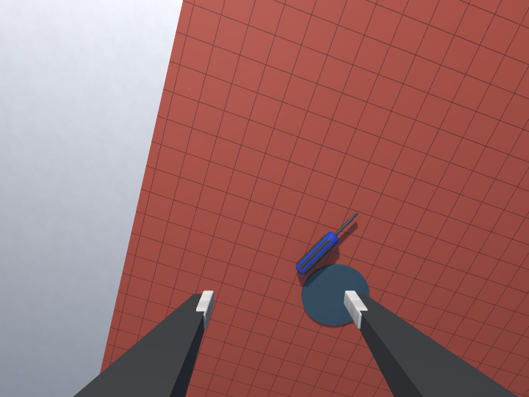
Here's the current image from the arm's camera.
<question>If the gripper moves 44 cm in the direction it points, is it still short of the coaster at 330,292, or not?</question>
<answer>No</answer>
<question>How far does the surface at 344,328 sit from the gripper fingertips?</question>
<answer>About 29.0 cm</answer>
<question>Say how far the tool tip is from the screwdriver.</question>
<answer>About 18.7 cm</answer>
<question>The surface at 319,151 or the surface at 219,45: which one is nearer the fingertips?</question>
<answer>The surface at 319,151</answer>
